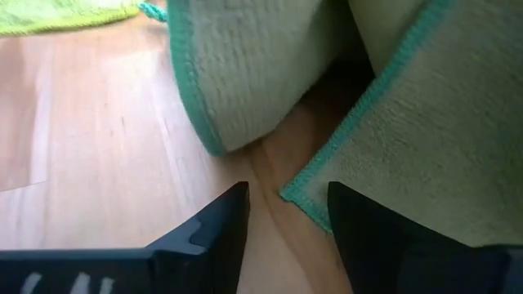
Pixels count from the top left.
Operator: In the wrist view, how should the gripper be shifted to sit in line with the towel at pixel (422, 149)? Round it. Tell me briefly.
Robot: Translate 4 cm right and 2 cm up.
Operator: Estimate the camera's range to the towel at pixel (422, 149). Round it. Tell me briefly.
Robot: The towel at pixel (422, 149) sits about 9 cm away.
